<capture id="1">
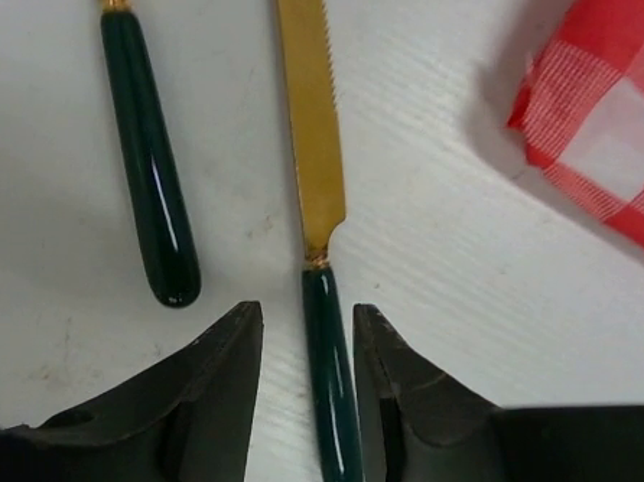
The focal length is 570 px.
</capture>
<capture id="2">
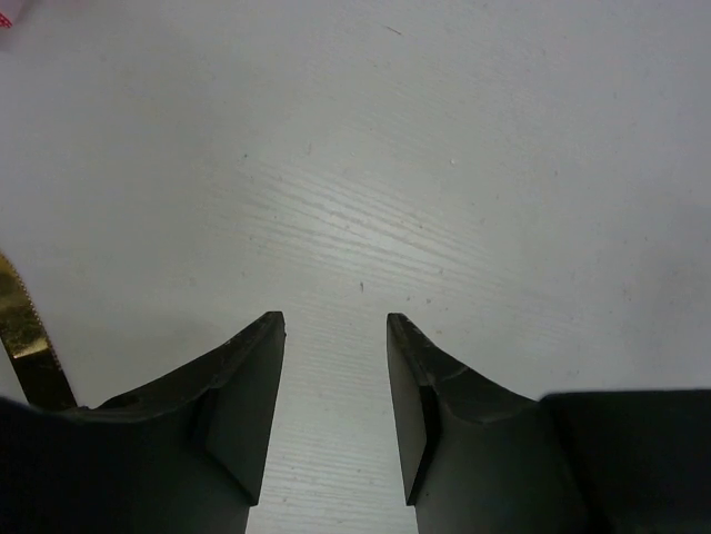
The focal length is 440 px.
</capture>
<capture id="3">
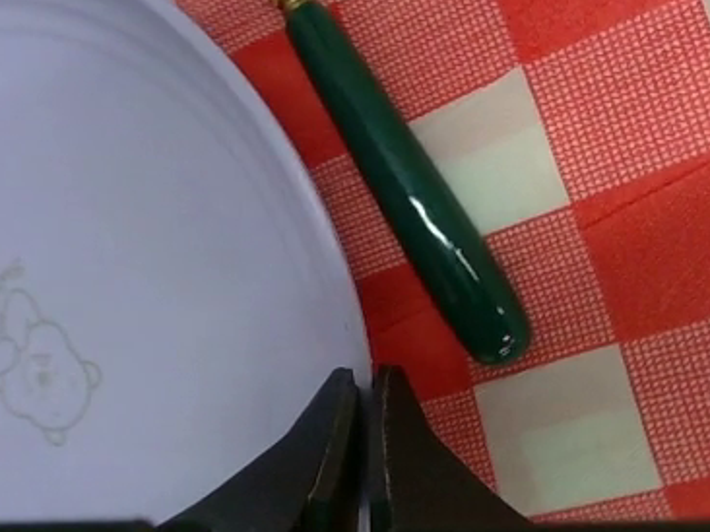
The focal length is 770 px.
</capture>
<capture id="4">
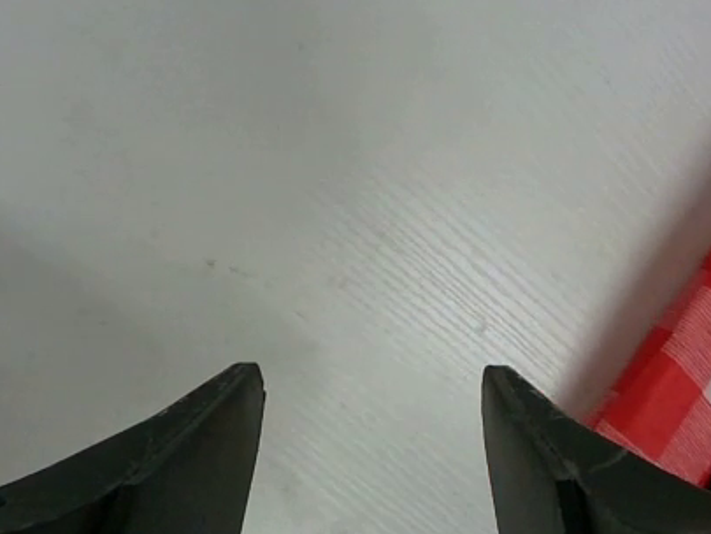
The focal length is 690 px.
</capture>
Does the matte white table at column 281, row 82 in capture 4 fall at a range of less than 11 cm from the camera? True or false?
False.
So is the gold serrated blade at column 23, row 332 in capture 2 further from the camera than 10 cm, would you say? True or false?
True.
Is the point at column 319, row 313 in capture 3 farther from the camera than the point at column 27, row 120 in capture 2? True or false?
False.
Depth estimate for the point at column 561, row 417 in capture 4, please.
10.8 cm.
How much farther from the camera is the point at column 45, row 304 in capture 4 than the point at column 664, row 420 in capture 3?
6.1 cm.
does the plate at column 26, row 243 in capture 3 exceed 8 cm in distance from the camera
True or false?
True.
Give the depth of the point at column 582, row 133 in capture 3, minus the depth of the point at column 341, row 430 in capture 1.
-3.9 cm.
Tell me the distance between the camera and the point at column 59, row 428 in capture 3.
19.3 cm.
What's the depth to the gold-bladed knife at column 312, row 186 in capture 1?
16.7 cm.
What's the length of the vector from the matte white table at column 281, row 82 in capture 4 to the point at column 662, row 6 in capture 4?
14.1 cm.
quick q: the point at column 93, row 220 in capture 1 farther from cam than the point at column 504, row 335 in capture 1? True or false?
False.
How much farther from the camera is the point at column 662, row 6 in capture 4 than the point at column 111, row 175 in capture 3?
6.8 cm.
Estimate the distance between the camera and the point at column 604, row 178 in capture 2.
29.5 cm.
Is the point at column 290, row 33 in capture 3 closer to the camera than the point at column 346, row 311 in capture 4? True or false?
True.
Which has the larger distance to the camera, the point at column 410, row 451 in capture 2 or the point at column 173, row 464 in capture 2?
The point at column 410, row 451 in capture 2.
